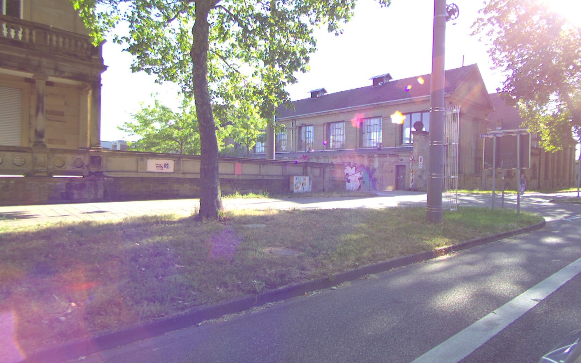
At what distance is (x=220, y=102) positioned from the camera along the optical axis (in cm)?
1360

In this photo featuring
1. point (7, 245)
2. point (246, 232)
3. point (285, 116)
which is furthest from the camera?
point (285, 116)

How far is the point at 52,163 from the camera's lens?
12.7 metres

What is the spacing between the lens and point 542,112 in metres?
40.6

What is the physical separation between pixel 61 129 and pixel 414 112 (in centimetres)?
3533

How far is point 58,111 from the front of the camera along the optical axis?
12.8 meters

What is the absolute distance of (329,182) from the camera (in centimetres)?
2109

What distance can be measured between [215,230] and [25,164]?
7472 millimetres

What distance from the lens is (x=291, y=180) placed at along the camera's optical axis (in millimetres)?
18722

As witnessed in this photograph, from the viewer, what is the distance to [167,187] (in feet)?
46.4

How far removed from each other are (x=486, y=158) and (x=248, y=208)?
31.2 ft

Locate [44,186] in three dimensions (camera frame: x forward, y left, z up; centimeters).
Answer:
(1097, 783, -16)

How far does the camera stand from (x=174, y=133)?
20737 millimetres

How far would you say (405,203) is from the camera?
15477mm

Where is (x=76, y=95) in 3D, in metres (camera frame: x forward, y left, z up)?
(13.18, 8.16, 3.14)

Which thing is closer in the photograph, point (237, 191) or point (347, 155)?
point (237, 191)

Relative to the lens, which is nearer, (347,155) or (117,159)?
(117,159)

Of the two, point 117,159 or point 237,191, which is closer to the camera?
point 117,159

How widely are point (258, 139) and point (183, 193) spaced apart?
1286 centimetres

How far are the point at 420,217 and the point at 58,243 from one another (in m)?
9.86

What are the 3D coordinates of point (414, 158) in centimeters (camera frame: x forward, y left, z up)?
(2838, -935, 171)

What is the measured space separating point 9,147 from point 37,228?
5.45 m

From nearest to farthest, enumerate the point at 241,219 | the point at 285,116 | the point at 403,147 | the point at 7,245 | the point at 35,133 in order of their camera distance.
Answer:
1. the point at 7,245
2. the point at 241,219
3. the point at 35,133
4. the point at 403,147
5. the point at 285,116
